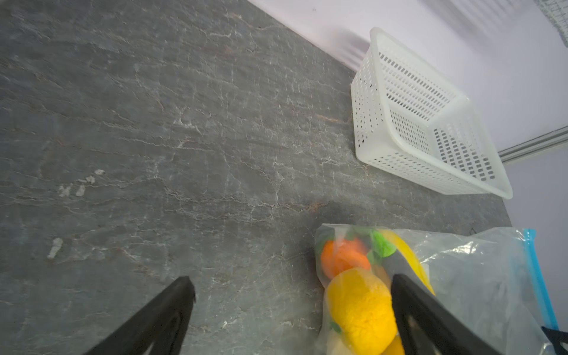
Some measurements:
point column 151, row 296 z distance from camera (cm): 18.6
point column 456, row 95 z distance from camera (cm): 48.8
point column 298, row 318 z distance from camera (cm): 23.6
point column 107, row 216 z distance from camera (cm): 19.2
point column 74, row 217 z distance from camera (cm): 18.2
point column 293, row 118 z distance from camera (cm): 34.7
